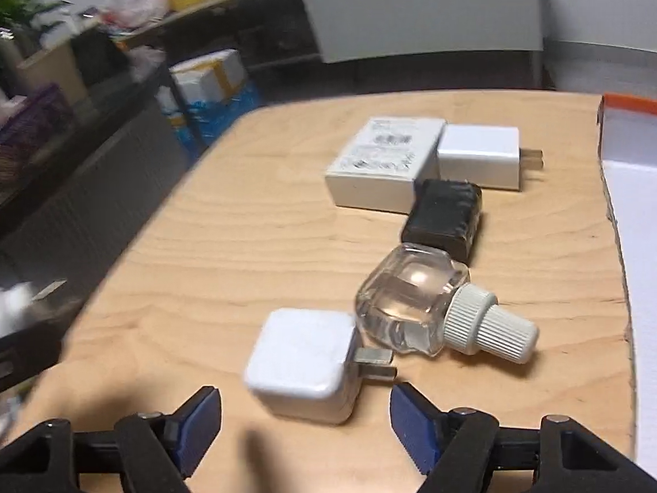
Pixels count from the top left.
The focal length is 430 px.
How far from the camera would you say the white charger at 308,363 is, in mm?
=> approx. 161 mm
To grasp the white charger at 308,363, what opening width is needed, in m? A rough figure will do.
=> approx. 0.06 m
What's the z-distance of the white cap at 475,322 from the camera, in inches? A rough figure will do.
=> approx. 6 in
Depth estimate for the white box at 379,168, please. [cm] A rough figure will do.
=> approx. 24 cm
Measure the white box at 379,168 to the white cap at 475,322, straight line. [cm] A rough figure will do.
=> approx. 12 cm
